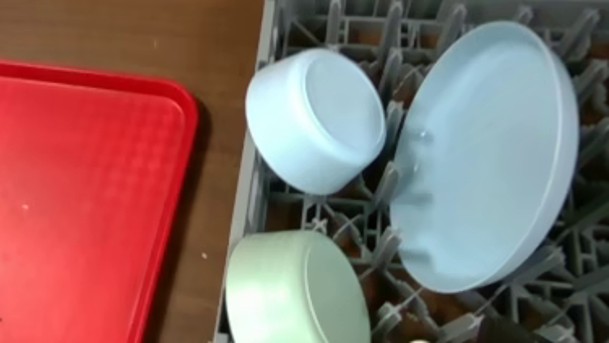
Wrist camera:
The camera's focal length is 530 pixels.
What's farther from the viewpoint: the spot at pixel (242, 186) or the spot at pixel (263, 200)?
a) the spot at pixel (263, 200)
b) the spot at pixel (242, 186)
a) the spot at pixel (263, 200)
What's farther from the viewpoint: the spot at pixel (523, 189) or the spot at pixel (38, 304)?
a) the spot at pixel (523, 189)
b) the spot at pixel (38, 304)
b) the spot at pixel (38, 304)
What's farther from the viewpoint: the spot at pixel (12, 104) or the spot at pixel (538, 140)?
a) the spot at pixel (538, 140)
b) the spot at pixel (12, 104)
b) the spot at pixel (12, 104)
